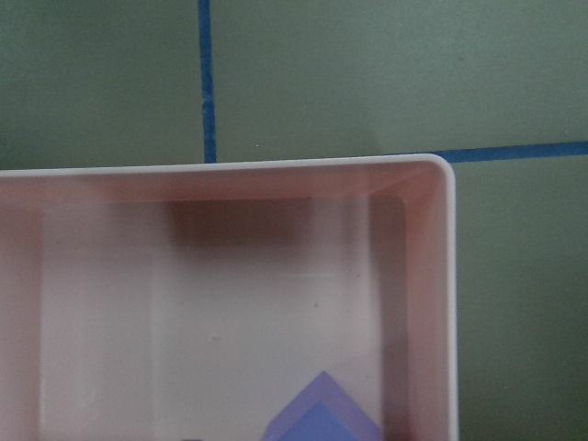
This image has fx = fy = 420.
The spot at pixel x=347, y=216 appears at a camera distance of 335 millimetres.
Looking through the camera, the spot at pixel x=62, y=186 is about 289 millimetres away.
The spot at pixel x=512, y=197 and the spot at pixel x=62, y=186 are 326 millimetres apart.
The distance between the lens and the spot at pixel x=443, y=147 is 332 millimetres.
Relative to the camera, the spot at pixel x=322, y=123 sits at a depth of 344 millimetres.
